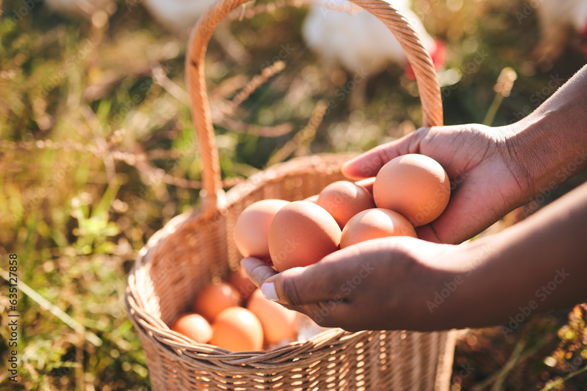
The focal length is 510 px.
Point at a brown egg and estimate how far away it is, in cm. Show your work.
Location: (412, 188)
Opposite edges: (375, 177), (448, 199)
Span in the image = sqrt((448 - 375)^2 + (199 - 177)^2) = 76 px
Real span ≈ 4.8 cm
Depth = focal length * real span / span in the image = 510 * 4.8 / 76 = 32.2 cm
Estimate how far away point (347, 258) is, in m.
0.25
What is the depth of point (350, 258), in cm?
25.1
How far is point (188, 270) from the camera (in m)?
0.42
